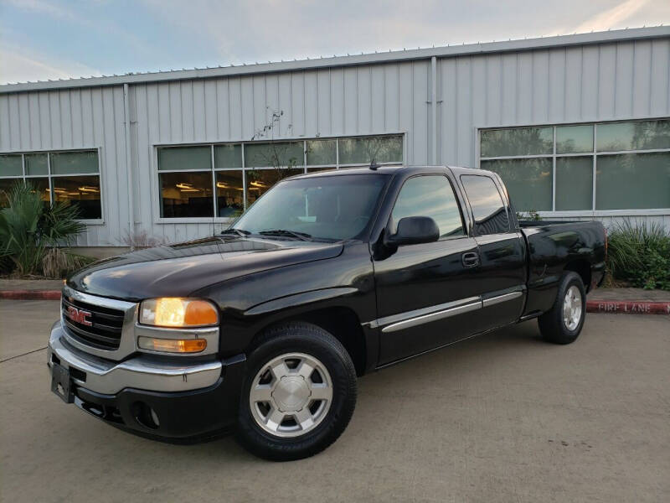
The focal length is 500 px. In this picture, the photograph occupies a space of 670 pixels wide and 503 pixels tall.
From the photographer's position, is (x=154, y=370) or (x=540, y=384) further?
(x=540, y=384)

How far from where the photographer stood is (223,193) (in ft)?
40.3

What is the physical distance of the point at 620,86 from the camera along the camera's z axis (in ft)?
33.0

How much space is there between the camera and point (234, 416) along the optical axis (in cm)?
274

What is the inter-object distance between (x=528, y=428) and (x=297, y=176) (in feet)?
9.24

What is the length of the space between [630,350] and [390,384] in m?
2.77

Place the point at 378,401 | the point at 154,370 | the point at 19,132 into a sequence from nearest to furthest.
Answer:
the point at 154,370 → the point at 378,401 → the point at 19,132

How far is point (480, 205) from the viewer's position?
4.52 meters

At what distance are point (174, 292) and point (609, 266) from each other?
335 inches

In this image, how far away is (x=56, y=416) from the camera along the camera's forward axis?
3.79m

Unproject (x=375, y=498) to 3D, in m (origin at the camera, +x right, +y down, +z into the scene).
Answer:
(0.21, 1.28, 2.61)

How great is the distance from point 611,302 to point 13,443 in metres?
7.36

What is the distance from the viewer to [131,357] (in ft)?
8.84

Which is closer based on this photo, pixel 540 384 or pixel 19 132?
pixel 540 384

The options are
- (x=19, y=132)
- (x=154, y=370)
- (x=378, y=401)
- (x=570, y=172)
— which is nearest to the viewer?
(x=154, y=370)

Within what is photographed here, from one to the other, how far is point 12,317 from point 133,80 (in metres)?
6.91

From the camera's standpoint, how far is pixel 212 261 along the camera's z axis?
3.00 meters

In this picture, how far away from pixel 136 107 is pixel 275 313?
11.3 metres

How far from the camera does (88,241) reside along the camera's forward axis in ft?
42.4

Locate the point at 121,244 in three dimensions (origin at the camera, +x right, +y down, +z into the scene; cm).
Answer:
(-535, -18, 1267)

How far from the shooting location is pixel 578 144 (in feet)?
34.3

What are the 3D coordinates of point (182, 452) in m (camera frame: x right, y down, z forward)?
(-0.96, 1.27, 3.19)

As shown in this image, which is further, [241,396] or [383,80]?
[383,80]
